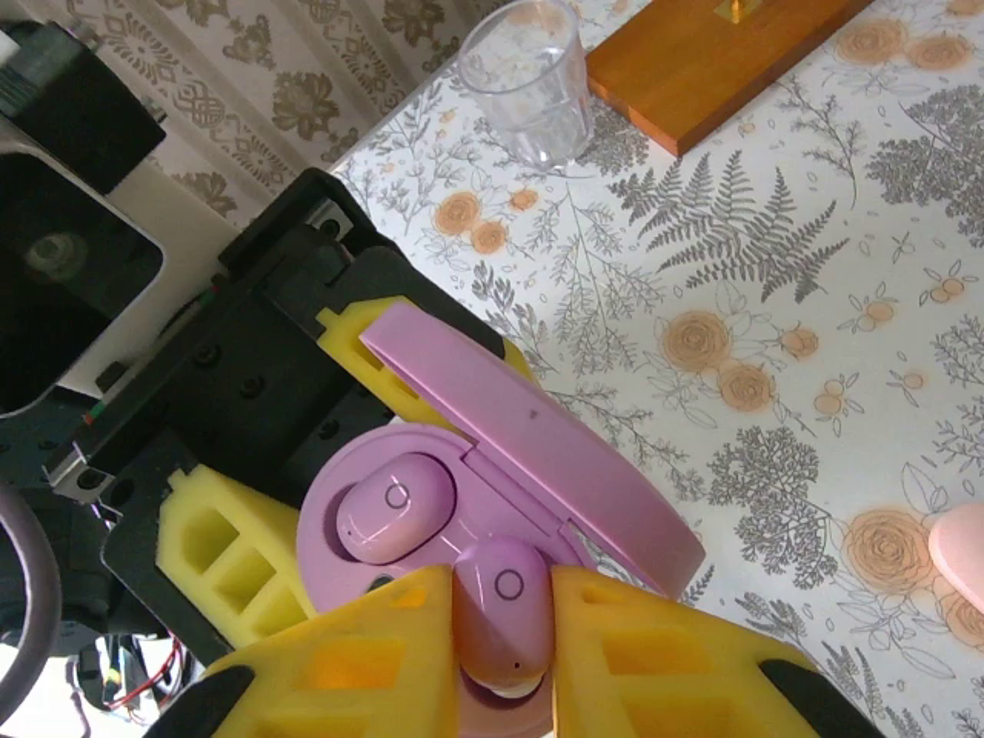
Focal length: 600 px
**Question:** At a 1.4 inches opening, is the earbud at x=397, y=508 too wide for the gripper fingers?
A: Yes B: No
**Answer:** B

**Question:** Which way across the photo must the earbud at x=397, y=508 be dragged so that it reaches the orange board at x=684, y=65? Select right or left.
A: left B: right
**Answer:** B

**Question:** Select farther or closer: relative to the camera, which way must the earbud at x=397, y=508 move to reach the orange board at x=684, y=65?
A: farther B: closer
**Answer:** A

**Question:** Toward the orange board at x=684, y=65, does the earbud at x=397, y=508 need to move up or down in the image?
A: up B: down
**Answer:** A

